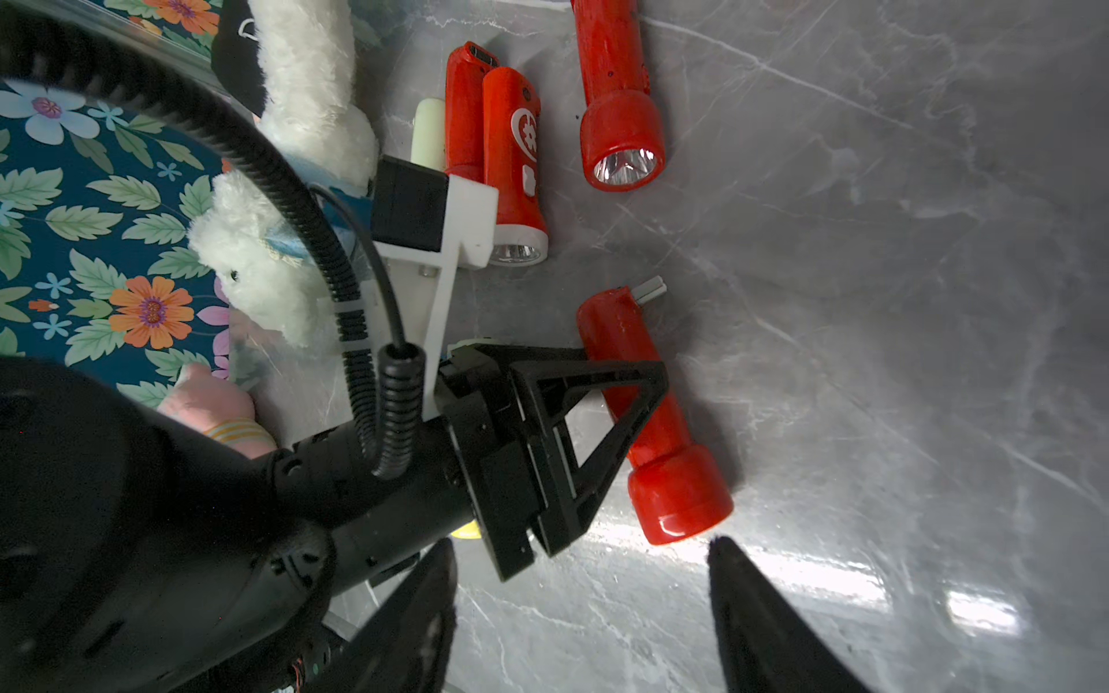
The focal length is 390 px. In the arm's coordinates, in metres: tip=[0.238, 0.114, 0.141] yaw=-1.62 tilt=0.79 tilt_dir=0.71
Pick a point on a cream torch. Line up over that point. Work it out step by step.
Cream torch: pixel (428, 128)
Spot straight below the gripper: (718, 459)
Offset right in the picture: about -0.200 m
Offset up in the picture: about 0.214 m
Picture right, in the arm's axes = (cos(yaw), sin(yaw)) = (cos(-1.62), sin(-1.62)) = (-0.049, -0.999)
Picture up, in the arm's axes = (-sin(yaw), cos(yaw)) = (0.999, -0.049)
Move = offset right * picture right + offset up * picture up = -0.200 * (-0.049, -0.999) + 0.214 * (0.999, -0.049) = (0.224, 0.189) m
New position = tip + move = (0.238, 0.114) + (0.224, 0.189) = (0.462, 0.303) m
Length of the move = sqrt(0.224^2 + 0.189^2) = 0.293 m
Lined up already (within 0.02 m)? 0.293 >= 0.02, so no
